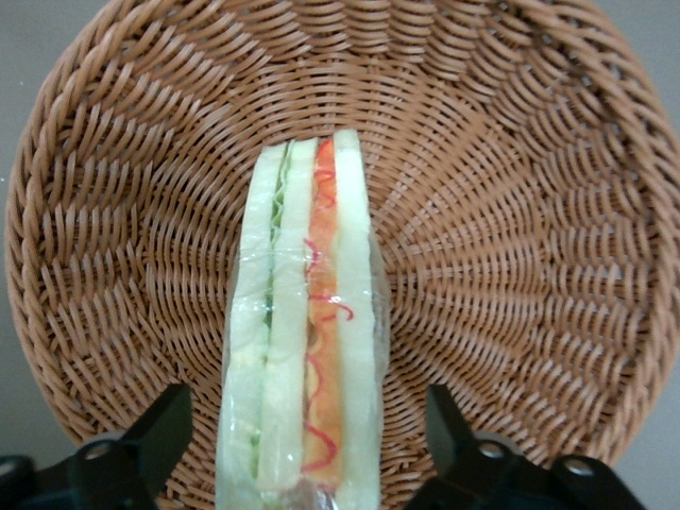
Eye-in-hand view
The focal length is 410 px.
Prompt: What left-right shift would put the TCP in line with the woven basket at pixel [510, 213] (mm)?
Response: 96 mm right

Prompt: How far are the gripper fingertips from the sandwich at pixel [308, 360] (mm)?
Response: 39 mm

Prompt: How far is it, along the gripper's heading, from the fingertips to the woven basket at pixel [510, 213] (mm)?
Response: 52 mm

